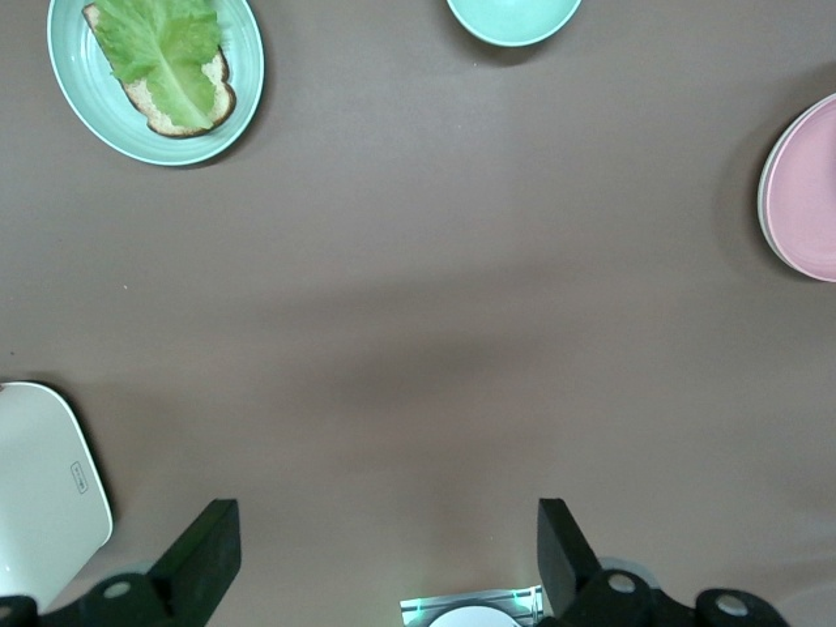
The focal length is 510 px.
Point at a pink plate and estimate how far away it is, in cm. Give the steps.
Location: (797, 196)
Edge pixels: (797, 119), (797, 269)
Apparent size = 269 - 119 = 150 px
Real size ~ 15.6 cm
Distance = focal length * real size / apparent size = 510 * 15.6 / 150 = 53.0 cm
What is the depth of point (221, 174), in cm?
53.1
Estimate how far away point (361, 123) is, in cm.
52.0
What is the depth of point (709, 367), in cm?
60.2
